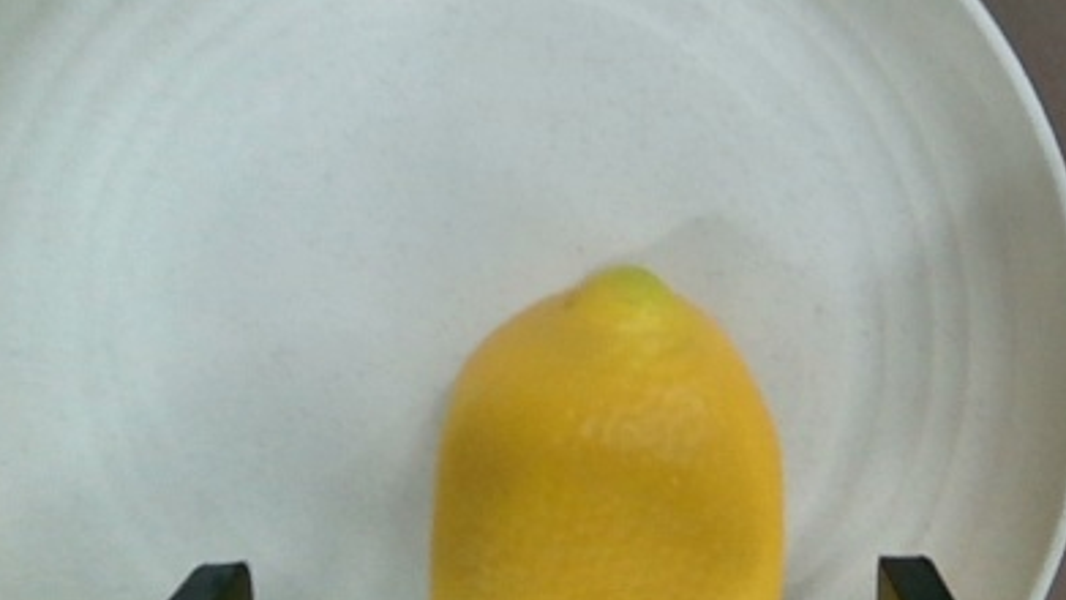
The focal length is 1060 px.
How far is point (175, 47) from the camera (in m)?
0.187
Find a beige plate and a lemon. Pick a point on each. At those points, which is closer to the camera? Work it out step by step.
Beige plate: at (249, 162), depth ≈ 19.4 cm
Lemon: at (606, 527), depth ≈ 16.1 cm
Comparison: 16.1 < 19.4
Closer: lemon
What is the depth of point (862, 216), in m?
0.189
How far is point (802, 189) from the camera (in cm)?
19.0
